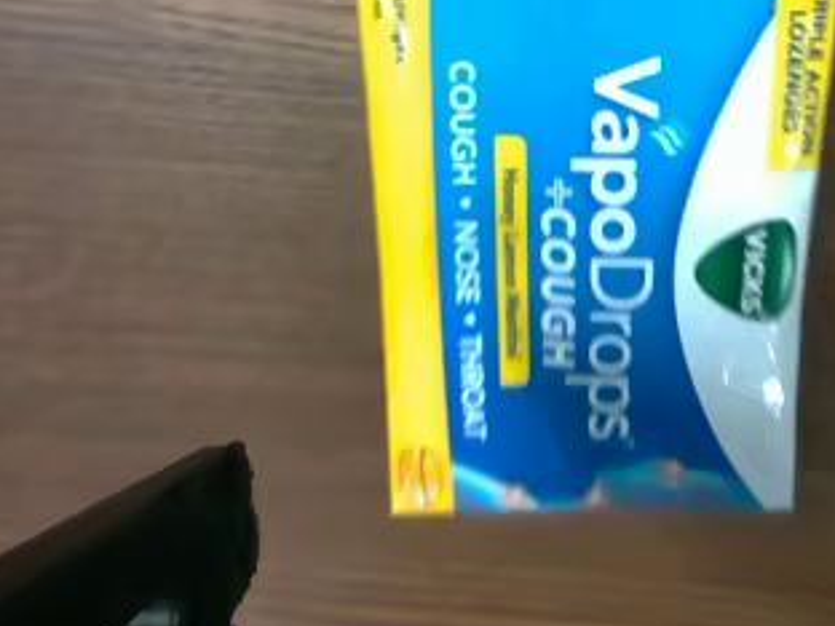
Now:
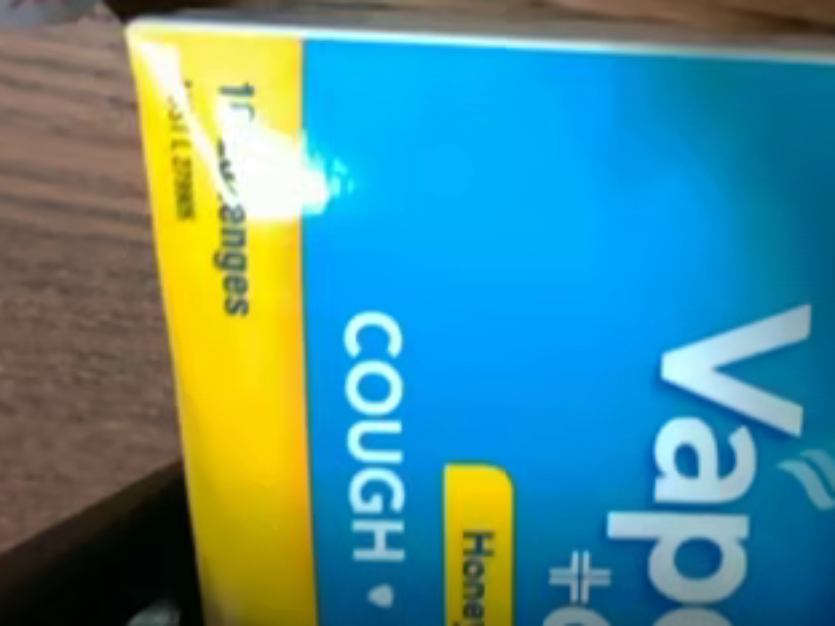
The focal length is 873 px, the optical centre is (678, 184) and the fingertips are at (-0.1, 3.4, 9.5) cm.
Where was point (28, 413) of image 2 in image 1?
[254, 163]
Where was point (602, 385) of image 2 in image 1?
[567, 94]
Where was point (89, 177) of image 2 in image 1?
[291, 26]
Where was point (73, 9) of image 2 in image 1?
out of view
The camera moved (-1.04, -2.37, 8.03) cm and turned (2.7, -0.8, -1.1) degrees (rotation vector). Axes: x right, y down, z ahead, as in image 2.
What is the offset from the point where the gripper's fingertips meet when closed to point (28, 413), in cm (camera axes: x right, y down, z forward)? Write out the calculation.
Same point in image 1: (254, 163)
Lens distortion: small
Corrected for the turn = (254, 163) rotated by (-2.7, 0.8, 1.1) degrees = (269, 196)
Shift in x = 269 - 28 = 241 px
Pixels from centre = 269 - 678 = -409 px
Depth = (focal length × move right - pixels from centre × move ahead) / shift = (873 × (-1.04) - (-409) × 8.03) / 241 = (-907.92 - (-3284.27)) / 241 = 2376.35 / 241 = 9.9 cm
Right of the camera = (x - centre x) × depth / focal length = (28 - 678) × 9.9 / 873 = -7.4 cm
Down from the camera = (y - centre y) × depth / focal length = (413 - 184) × 9.9 / 873 = 2.6 cm
Offset = (right, down, depth) - fingertips = (-7.4, 2.6, 9.9) - (-0.1, 3.4, 9.5) = (-7.3, -0.8, 0.4) cm
Between the fingers? no
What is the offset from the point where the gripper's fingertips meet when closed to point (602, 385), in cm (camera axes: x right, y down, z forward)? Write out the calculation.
Same point in image 1: (567, 94)
Lens distortion: small
Corrected for the turn = (567, 94) rotated by (-2.7, 0.8, 1.1) degrees = (581, 134)
Shift in y = 134 - 385 = -251 px
Pixels from centre = 134 - 184 = -50 px
Depth = (focal length × move down - pixels from centre × move ahead) / shift = (873 × (-2.37) - (-50) × 8.03) / (-251) = (-2069.01 - (-401.5)) / (-251) = -1667.51 / (-251) = 6.6 cm
Right of the camera = (x - centre x) × depth / focal length = (602 - 678) × 6.6 / 873 = -0.6 cm
Down from the camera = (y - centre y) × depth / focal length = (385 - 184) × 6.6 / 873 = 1.5 cm
Offset = (right, down, depth) - fingertips = (-0.6, 1.5, 6.6) - (-0.1, 3.4, 9.5) = (-0.5, -1.9, -2.9) cm
Between the fingers? no
